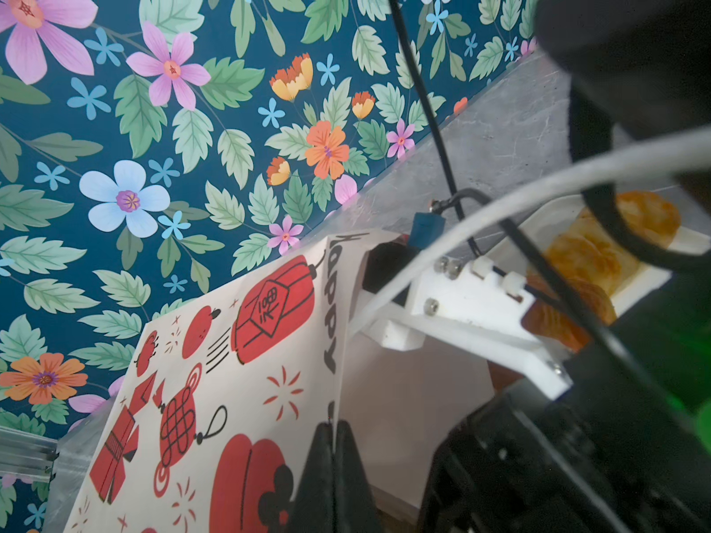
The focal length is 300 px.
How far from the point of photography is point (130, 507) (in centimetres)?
15.0

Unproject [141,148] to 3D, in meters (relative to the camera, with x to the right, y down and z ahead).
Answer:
(-0.244, -0.126, 0.325)

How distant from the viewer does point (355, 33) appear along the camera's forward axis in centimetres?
39.7

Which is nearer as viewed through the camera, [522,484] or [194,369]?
[522,484]

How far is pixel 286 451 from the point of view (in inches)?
4.12

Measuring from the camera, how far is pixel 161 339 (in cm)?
22.6

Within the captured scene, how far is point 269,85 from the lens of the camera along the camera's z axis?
36.9 cm

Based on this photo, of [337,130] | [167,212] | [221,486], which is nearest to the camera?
[221,486]

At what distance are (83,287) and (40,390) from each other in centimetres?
16.4

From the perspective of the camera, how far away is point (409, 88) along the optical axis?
0.475 metres

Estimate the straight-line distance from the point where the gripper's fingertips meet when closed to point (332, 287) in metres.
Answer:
0.056

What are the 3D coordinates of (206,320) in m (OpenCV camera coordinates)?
(-0.104, 0.035, 0.201)

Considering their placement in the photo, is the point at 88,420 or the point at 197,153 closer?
the point at 197,153

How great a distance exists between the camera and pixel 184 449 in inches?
5.58

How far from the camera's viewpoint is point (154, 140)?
12.96 inches

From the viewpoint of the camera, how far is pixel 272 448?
0.110 meters

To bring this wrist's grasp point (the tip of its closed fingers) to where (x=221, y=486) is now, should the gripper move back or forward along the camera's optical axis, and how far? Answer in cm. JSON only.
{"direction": "forward", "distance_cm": 2.2}

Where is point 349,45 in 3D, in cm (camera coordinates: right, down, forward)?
(-0.9, -27.5, 40.0)

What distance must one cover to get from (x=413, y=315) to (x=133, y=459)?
0.622 feet

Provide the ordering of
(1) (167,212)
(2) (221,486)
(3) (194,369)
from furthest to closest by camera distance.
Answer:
(1) (167,212) > (3) (194,369) > (2) (221,486)

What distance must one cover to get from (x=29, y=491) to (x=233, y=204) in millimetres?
480

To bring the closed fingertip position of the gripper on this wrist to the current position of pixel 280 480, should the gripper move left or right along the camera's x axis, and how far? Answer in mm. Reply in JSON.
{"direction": "left", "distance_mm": 19}

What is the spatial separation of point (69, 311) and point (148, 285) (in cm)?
9.2

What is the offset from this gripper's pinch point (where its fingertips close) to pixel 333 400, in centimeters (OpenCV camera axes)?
(0.0, -1.0, 0.6)

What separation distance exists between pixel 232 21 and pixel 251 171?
15.2 cm
